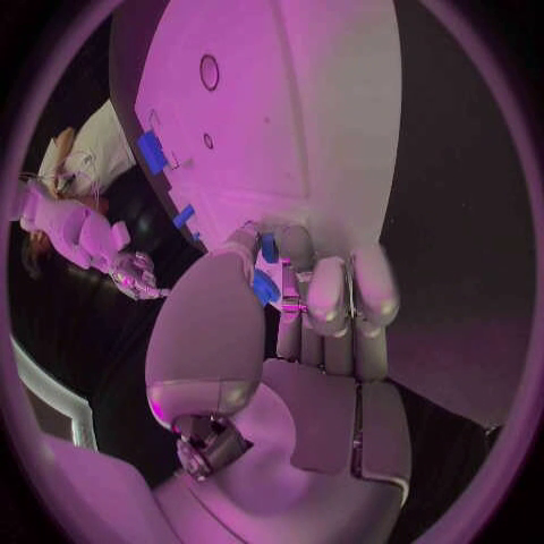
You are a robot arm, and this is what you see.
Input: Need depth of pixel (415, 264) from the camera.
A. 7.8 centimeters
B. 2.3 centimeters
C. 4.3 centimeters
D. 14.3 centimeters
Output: A. 7.8 centimeters
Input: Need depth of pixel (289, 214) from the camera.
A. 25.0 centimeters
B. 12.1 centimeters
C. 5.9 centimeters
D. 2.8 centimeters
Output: B. 12.1 centimeters
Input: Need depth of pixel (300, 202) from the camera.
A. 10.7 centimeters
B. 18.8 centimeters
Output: A. 10.7 centimeters
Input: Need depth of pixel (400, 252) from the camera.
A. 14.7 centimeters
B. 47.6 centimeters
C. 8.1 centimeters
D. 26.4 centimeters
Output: C. 8.1 centimeters
